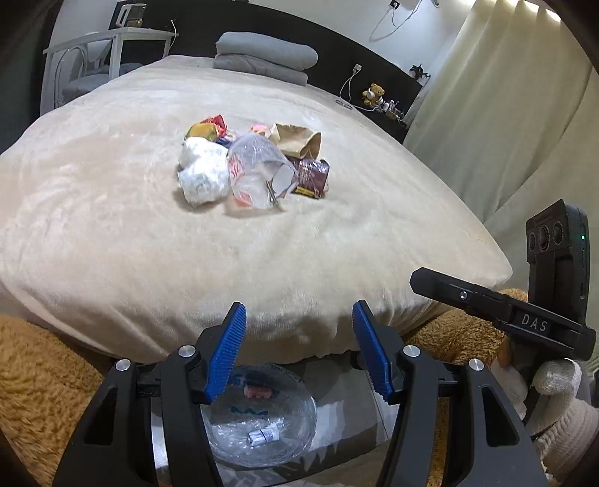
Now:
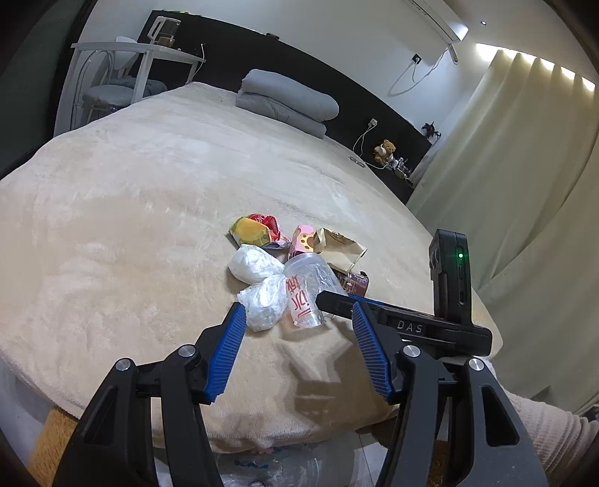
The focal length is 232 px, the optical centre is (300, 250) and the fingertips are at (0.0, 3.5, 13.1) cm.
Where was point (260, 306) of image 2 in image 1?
[193, 174]
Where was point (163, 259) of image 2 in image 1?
[121, 163]
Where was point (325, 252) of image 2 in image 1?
[280, 145]
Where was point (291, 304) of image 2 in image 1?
[230, 176]
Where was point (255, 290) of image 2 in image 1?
[192, 165]
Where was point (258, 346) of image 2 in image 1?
[198, 221]
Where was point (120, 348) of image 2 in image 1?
[69, 231]
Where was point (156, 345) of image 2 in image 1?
[99, 224]
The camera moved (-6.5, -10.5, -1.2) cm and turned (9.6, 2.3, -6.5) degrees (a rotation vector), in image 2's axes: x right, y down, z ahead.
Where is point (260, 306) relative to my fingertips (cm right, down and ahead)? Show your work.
Same point in image 1: (193, 174)
Lens distortion: too large to triangulate
Depth by eye ~ 21.8 cm
Right of the camera ~ -3.9 cm
Down from the camera ~ 5.5 cm
From the fingertips = (right, down, depth) - fingertips = (-3.9, 5.5, 21.8) - (0.0, 3.5, 13.1) = (-3.9, 2.0, 8.7) cm
Would closing now pinch that exact spot? no
